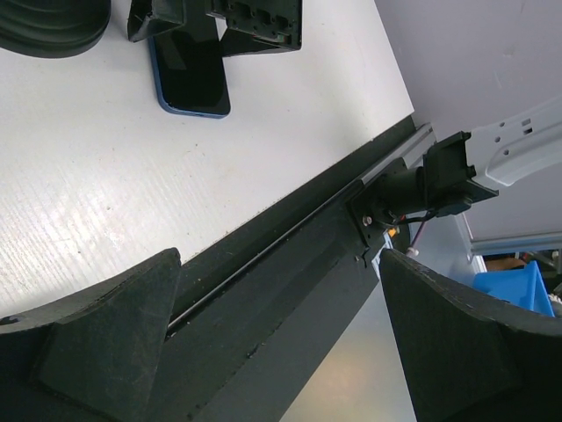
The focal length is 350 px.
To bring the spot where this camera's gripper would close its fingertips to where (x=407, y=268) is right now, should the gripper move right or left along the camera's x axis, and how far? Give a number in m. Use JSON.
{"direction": "right", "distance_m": 0.044}

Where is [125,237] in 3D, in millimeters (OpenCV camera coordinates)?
(-113, 15, 246)

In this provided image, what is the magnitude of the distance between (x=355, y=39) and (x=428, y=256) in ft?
1.28

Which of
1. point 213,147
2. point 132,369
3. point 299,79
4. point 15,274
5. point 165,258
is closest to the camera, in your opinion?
point 132,369

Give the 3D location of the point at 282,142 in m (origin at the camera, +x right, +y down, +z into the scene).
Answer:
(0.000, -0.082, 0.385)

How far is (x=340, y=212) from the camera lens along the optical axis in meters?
0.44

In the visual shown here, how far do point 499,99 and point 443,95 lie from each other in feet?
0.32

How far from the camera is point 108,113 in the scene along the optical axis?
0.25m

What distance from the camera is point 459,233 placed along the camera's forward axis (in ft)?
2.43

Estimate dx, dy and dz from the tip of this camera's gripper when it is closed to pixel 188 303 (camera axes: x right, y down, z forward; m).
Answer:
(-0.074, 0.052, 0.125)

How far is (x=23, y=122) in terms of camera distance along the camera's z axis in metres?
0.21

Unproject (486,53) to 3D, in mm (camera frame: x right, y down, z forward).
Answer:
(370, -297, 620)

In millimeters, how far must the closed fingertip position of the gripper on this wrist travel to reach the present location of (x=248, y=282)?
174

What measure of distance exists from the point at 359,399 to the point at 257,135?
32.0 centimetres

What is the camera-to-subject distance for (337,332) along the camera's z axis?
387mm

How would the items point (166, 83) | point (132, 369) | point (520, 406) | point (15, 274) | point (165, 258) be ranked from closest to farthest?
point (520, 406)
point (132, 369)
point (165, 258)
point (15, 274)
point (166, 83)

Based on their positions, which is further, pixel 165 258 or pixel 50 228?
pixel 50 228

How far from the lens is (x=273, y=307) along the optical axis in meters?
0.33

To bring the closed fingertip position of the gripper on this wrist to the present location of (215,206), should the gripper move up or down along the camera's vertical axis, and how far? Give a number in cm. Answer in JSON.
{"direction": "up", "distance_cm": 2.6}

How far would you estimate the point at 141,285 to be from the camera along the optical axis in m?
0.11

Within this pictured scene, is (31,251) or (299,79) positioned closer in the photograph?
(31,251)

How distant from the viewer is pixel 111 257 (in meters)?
0.24

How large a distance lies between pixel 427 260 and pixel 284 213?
0.34 m

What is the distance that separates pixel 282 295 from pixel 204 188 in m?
0.13

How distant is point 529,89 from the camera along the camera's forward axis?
1.998 feet

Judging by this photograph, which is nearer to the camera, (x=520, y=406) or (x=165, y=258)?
(x=520, y=406)

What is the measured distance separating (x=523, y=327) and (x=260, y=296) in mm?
270
